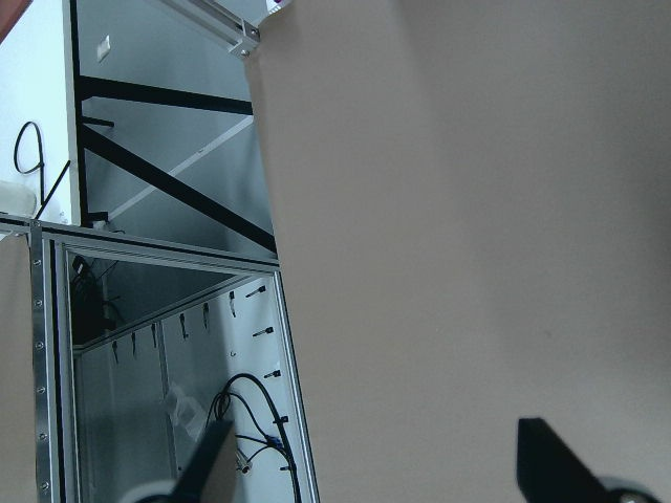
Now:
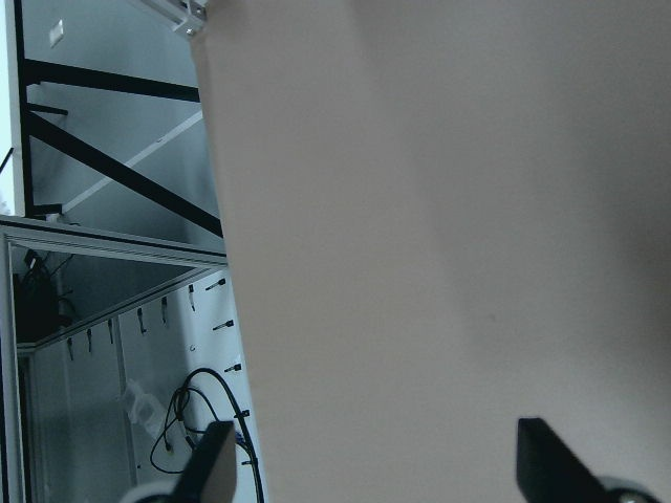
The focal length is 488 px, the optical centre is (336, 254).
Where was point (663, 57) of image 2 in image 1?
out of view
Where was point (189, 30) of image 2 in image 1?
[243, 51]
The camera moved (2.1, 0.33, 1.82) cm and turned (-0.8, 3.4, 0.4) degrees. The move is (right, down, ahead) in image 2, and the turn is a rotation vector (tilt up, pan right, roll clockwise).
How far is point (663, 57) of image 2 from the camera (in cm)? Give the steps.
In image 1: out of view, so can't triangulate
Depth ≈ 32.8 cm
